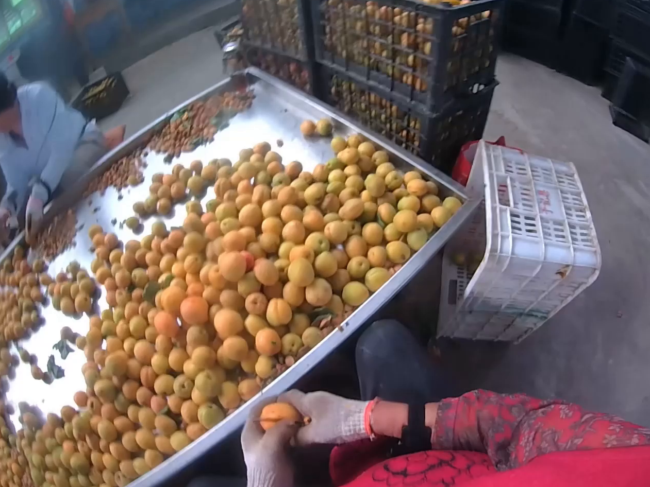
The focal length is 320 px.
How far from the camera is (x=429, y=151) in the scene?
31.78 inches

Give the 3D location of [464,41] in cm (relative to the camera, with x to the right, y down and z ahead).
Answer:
(30.8, -45.4, 55.7)

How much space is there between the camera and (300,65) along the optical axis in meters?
0.977

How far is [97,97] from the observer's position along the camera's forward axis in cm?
177.0

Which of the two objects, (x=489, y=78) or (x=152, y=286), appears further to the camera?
(x=489, y=78)

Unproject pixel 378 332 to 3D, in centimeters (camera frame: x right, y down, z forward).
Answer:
(9.0, 15.5, 52.8)

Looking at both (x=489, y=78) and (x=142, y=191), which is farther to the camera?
(x=142, y=191)

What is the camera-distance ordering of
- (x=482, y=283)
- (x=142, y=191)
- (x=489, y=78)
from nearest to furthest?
(x=482, y=283)
(x=489, y=78)
(x=142, y=191)

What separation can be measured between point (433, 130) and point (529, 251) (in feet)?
1.335

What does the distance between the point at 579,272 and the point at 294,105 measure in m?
0.969

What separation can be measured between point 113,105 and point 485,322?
8.465 ft

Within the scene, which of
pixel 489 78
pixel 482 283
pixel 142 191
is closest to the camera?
pixel 482 283

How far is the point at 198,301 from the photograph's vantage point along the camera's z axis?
1.835 feet

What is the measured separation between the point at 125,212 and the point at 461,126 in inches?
41.01

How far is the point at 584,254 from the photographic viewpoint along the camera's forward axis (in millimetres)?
484

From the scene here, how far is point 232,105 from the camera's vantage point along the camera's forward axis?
3.398 ft

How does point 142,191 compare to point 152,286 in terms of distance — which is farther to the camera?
point 142,191

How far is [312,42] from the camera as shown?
0.835 metres

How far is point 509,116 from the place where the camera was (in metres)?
1.499

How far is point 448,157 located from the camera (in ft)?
2.940

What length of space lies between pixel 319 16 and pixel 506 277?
0.841 meters

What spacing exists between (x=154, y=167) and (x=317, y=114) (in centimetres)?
56.4

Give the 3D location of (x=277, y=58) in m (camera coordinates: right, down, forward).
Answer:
(-0.198, -0.690, 1.042)
